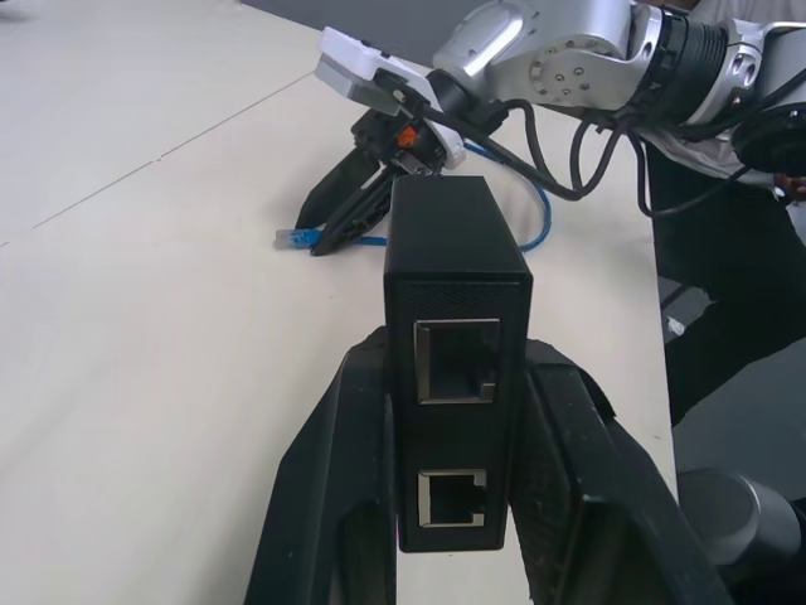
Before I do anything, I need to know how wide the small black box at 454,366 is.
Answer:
2.0 cm
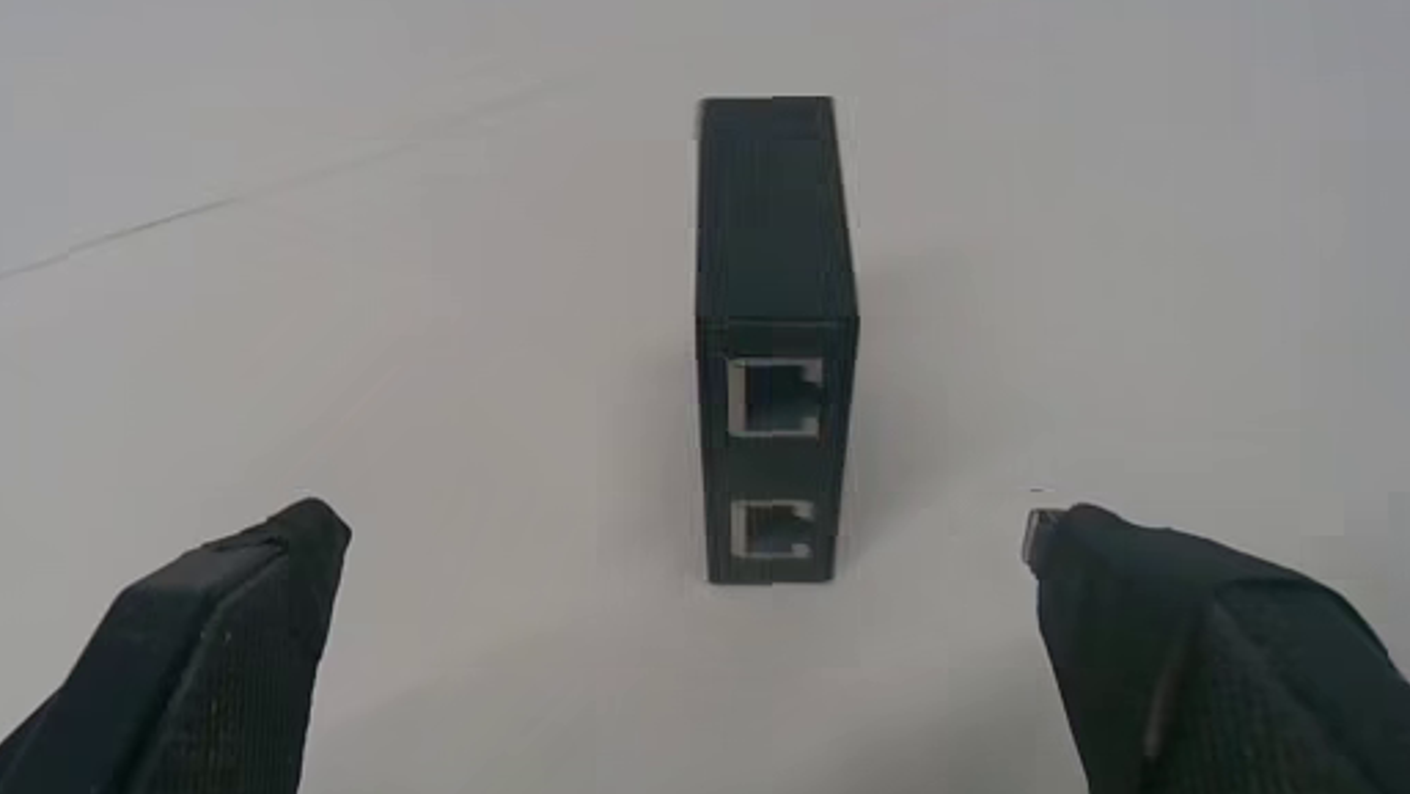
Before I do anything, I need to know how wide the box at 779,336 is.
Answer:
1.9 cm
